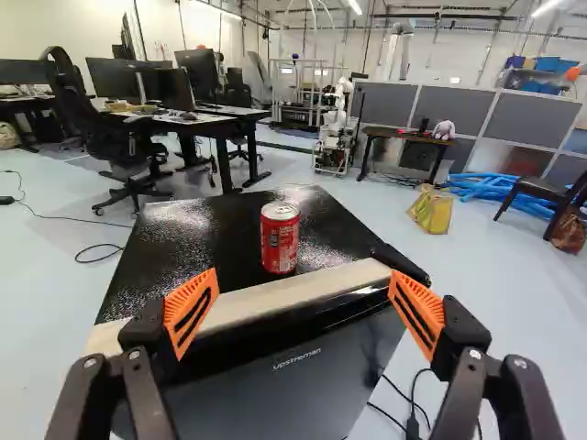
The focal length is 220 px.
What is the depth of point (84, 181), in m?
2.459
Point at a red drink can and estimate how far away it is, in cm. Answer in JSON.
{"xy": [280, 238], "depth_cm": 31.1}
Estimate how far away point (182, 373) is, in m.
0.257
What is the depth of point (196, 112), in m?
2.100
